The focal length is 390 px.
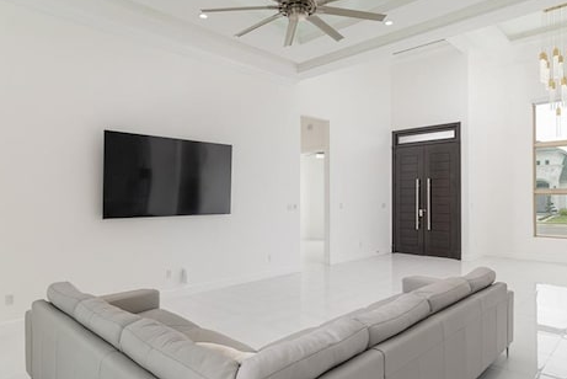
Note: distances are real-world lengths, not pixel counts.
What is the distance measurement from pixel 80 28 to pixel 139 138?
125cm

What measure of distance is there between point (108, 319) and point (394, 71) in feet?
26.6

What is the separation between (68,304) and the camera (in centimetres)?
212

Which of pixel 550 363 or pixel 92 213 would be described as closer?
pixel 550 363

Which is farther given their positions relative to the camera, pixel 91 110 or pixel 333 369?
pixel 91 110

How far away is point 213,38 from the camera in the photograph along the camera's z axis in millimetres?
4961

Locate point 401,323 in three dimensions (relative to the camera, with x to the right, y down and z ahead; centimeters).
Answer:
(56, 64, 186)

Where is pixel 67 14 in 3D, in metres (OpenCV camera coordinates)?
(-2.17, -1.76, 3.98)

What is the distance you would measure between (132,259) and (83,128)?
1532 millimetres

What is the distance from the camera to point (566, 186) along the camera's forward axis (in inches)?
279

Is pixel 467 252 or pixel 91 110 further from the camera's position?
pixel 467 252

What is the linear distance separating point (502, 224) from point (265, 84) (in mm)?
5487

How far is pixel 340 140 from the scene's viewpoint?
724 cm

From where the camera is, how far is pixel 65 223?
159 inches

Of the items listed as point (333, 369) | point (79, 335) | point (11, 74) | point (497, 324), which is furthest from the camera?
point (11, 74)

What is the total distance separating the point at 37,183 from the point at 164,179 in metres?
1.27

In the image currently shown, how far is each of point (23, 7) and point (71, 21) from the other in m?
0.42

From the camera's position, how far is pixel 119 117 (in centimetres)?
443

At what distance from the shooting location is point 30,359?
248 centimetres

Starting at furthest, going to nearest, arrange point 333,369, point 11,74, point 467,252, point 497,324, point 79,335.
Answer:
point 467,252, point 11,74, point 497,324, point 79,335, point 333,369

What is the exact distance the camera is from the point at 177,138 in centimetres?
491

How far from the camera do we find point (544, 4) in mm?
3785

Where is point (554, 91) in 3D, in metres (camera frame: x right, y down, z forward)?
(4.03, -1.45, 5.78)
